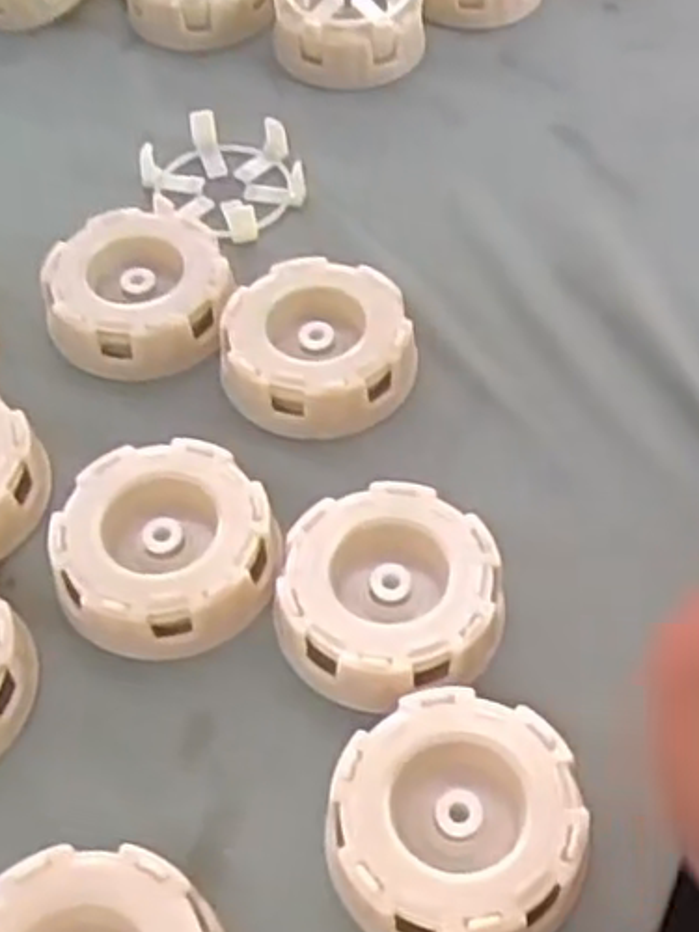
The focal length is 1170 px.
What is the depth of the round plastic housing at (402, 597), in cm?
32.0
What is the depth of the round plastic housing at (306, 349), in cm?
37.3
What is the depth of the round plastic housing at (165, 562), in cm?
32.7
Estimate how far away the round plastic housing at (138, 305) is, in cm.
38.5
